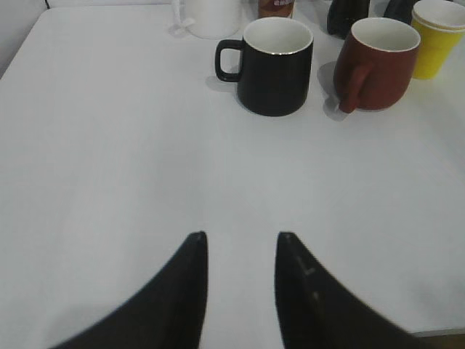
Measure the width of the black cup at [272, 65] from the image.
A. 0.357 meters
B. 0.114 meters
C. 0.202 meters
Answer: B
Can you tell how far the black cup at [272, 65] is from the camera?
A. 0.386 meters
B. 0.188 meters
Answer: A
